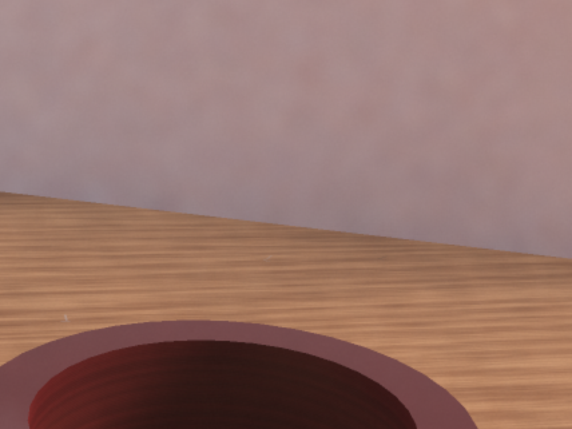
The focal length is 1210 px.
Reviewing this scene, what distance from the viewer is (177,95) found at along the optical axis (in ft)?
1.45

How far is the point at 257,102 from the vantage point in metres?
0.44

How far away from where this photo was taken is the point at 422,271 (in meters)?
0.41

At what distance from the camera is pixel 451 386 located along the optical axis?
1.052 feet

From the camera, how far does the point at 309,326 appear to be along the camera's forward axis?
0.35 metres

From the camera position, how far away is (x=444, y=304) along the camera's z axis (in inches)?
14.99

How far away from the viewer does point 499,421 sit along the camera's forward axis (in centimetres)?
30.3

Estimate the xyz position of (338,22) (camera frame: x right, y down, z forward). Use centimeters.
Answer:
(1.9, -6.8, 42.6)

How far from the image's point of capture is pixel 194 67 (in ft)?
1.44

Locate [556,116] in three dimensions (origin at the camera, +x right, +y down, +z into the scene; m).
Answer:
(0.094, -0.034, 0.423)

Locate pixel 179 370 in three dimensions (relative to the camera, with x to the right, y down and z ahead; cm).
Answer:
(-2.4, 3.5, 27.6)

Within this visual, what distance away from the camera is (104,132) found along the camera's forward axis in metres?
0.45
